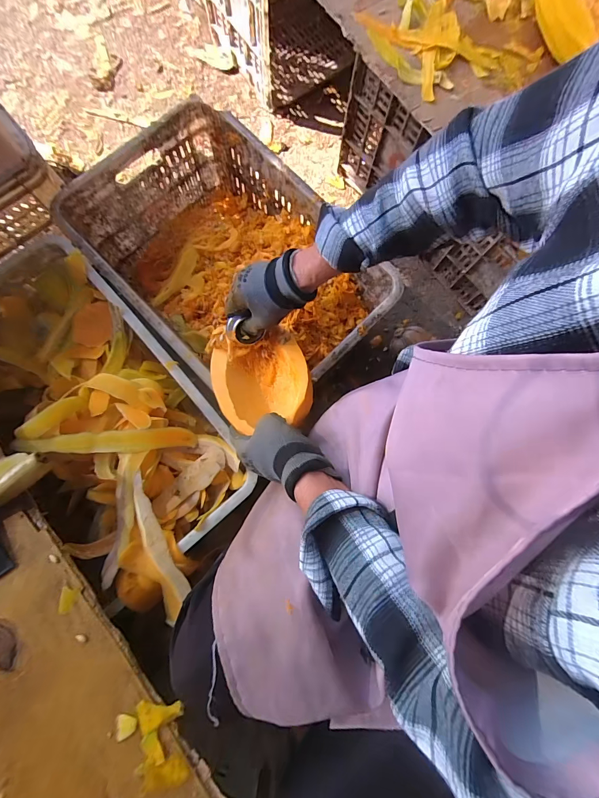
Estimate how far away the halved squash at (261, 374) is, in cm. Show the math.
Edges: (223, 334), (301, 423)
Real size ~ 16.4 cm
Size in pixels = sqrt((301 - 223)**2 + (423 - 334)**2) = 118 px
Focal length ~ 350 px
Distance = focal length * real size / size in pixels = 350 * 16.4 / 118 = 48.6 cm
